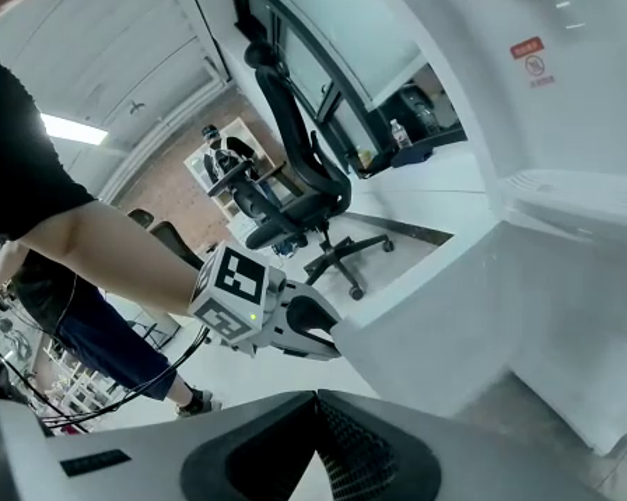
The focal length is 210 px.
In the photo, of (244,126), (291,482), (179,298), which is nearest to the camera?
(291,482)

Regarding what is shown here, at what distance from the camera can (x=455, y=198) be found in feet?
2.204

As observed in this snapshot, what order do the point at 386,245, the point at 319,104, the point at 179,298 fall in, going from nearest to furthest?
the point at 179,298 < the point at 386,245 < the point at 319,104

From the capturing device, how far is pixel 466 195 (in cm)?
61.1

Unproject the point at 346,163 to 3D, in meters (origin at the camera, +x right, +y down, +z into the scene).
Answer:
(0.342, -0.937, 2.219)

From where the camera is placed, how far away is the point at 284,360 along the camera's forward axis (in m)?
0.850

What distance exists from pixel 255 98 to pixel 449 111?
2466 millimetres

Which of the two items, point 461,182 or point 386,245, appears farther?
point 386,245

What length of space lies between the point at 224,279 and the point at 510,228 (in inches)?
13.27

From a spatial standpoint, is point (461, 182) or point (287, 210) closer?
point (461, 182)

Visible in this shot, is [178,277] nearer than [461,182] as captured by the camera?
Yes

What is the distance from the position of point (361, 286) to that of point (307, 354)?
2.825 feet

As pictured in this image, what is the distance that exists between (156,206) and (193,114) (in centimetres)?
154.3

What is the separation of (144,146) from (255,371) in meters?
3.618

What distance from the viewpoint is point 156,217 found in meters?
3.093

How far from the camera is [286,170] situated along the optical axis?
4.495ft

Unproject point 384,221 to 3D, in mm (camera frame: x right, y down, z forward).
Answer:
(475, -202, 1405)

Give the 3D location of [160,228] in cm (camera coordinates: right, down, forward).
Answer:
(-110.5, -19.2, 137.0)

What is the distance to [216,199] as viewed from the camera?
3051 mm

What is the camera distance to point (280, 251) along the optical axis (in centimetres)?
226.3

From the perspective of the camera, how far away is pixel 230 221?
3.145m

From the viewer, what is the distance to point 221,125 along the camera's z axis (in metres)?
2.880

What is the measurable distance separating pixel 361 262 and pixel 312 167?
624mm
